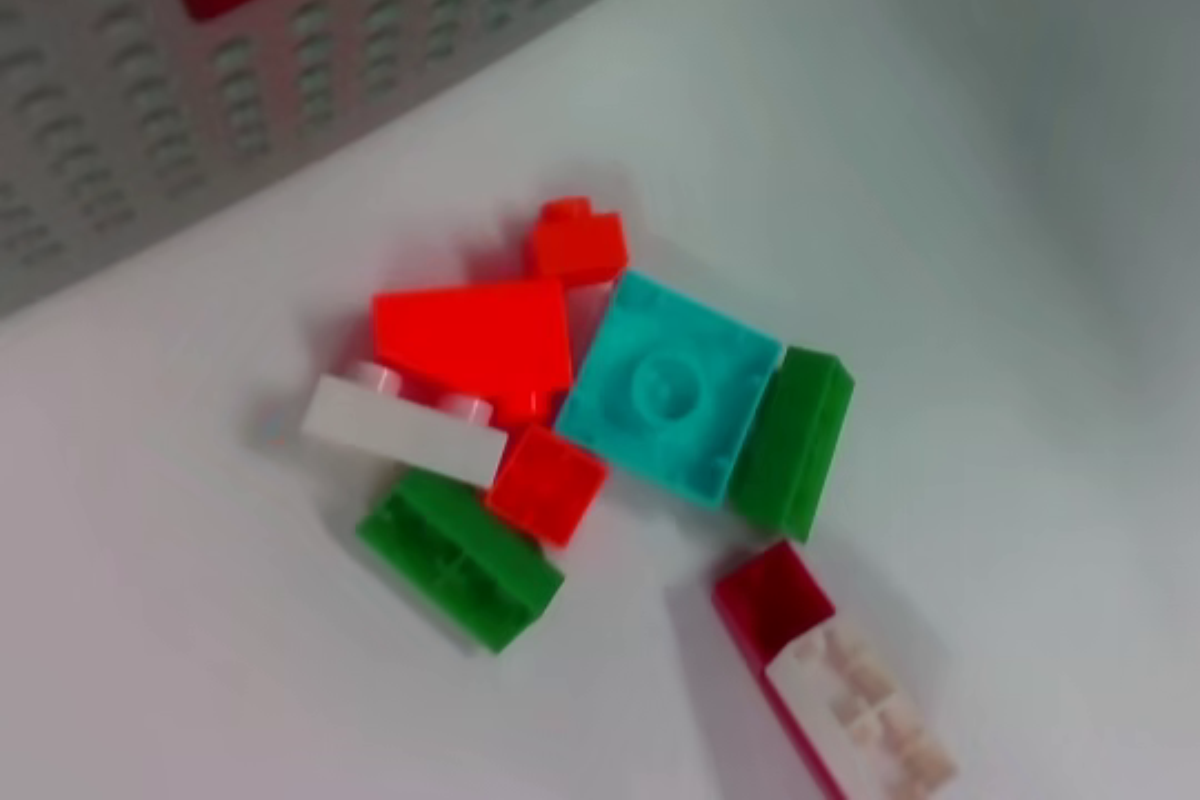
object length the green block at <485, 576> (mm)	31
